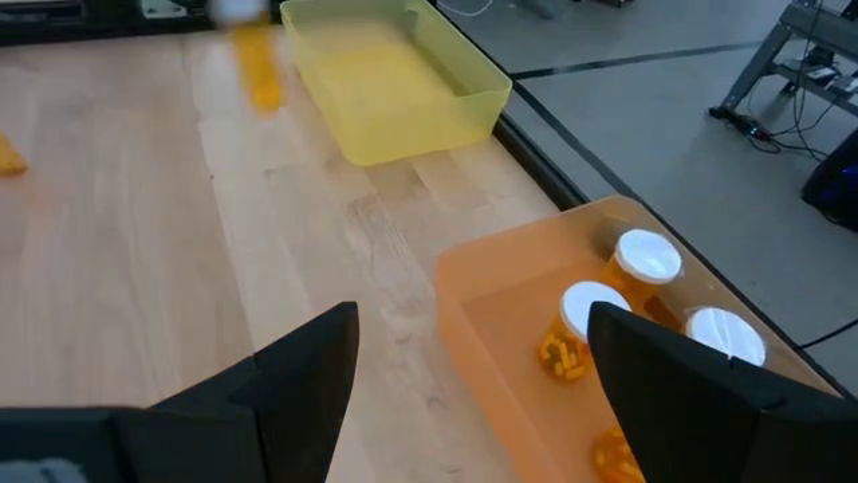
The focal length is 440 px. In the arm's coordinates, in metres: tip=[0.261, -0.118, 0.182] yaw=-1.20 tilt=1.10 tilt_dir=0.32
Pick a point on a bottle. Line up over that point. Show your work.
Bottle: at (565, 354)
Where the gripper would land: below the image
Error right in the image ≈ 0.105 m
Error up in the image ≈ 0.090 m
Image right, in the arm's axes = (cos(yaw), sin(yaw)) = (cos(-1.20), sin(-1.20)) = (0.362, -0.932)
Image up, in the arm's axes = (-sin(yaw), cos(yaw)) = (0.932, 0.362)
Move = error right * image right + error up * image up = 0.105 * (0.362, -0.932) + 0.090 * (0.932, 0.362) = (0.122, -0.065) m
New position = tip + move = (0.261, -0.118) + (0.122, -0.065) = (0.383, -0.183) m
Distance to move = sqrt(0.122^2 + (-0.065)^2) = 0.138 m
Lined up to begin with (within 0.02 m)? 0.138 >= 0.02, so no
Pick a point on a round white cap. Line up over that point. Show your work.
Round white cap: at (648, 255)
Where the gripper would land: below the image
Error right in the image ≈ 0.156 m
Error up in the image ≈ 0.140 m
Image right, in the arm's axes = (cos(yaw), sin(yaw)) = (cos(-1.20), sin(-1.20)) = (0.362, -0.932)
Image up, in the arm's axes = (-sin(yaw), cos(yaw)) = (0.932, 0.362)
Move = error right * image right + error up * image up = 0.156 * (0.362, -0.932) + 0.140 * (0.932, 0.362) = (0.187, -0.095) m
New position = tip + move = (0.261, -0.118) + (0.187, -0.095) = (0.448, -0.213) m
Distance to move = sqrt(0.187^2 + (-0.095)^2) = 0.210 m
Lined up to begin with (within 0.02 m)? 0.210 >= 0.02, so no
